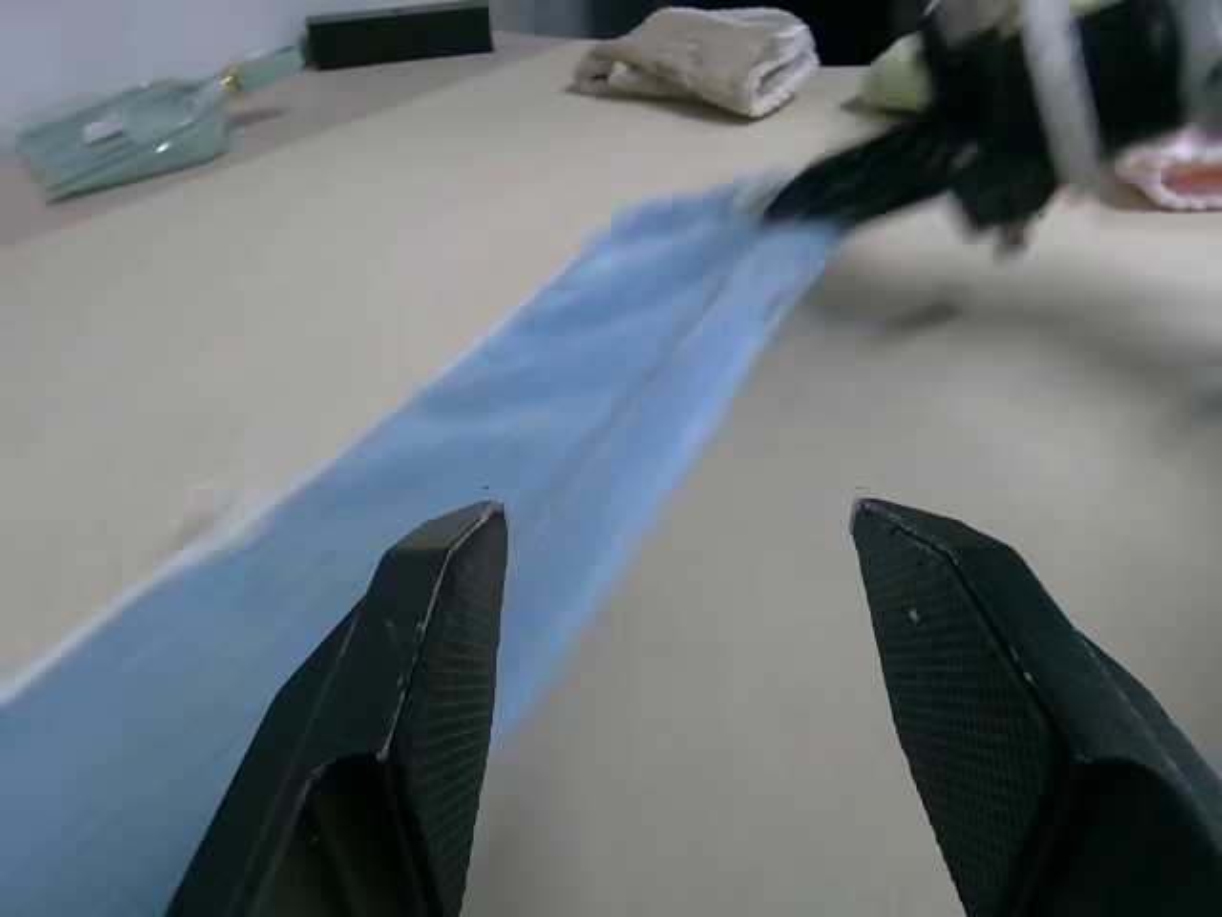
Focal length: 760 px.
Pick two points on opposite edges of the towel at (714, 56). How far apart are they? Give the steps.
Physical size ≈ 14.9 cm
Endpoints: (608, 41), (812, 71)
Apparent size = √((812 - 608)² + (71 - 41)²) = 206 px
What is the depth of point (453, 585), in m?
0.08
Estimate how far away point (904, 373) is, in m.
0.26
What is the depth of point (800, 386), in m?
0.26
